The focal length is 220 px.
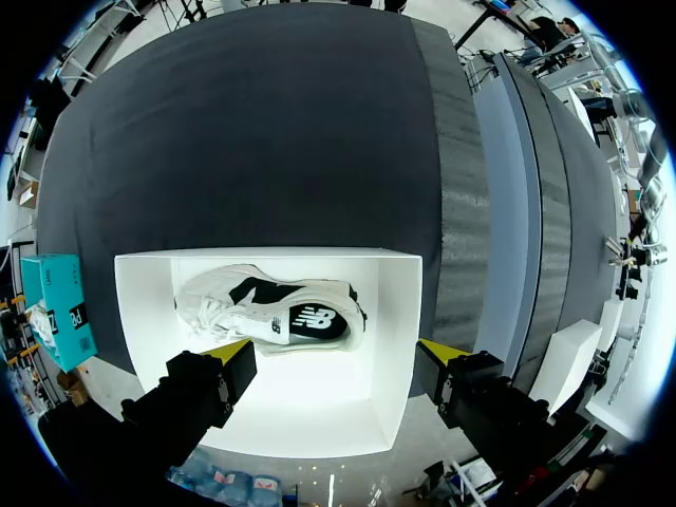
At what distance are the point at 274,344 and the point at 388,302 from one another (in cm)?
17.1

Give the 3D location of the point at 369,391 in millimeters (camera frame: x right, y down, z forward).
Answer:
(64, 259, 379)

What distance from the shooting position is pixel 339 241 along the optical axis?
348mm

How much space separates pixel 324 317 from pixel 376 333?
114 millimetres

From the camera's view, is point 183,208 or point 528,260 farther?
point 528,260

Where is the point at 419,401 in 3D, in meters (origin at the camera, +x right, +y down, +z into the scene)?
(0.177, 0.304, 0.380)

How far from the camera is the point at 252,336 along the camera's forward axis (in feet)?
0.85

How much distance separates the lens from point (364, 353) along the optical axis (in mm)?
370

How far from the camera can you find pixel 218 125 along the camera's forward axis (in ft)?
1.00

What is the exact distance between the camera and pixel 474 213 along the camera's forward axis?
0.37 meters

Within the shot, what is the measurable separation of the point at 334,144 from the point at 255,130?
13.9 centimetres

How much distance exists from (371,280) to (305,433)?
0.959 feet

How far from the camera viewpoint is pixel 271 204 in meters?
0.33

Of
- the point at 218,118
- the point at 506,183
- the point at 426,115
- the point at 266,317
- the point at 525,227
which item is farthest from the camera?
the point at 525,227

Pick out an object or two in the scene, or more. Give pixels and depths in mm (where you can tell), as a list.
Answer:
- teal shoebox (58, 306)
- open white shoebox (396, 317): 283 mm
- shoe (269, 312): 257 mm
- dark table (275, 127): 319 mm

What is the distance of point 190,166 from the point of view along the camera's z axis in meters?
0.31

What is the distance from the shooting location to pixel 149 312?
24.9cm

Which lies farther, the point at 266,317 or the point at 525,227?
the point at 525,227
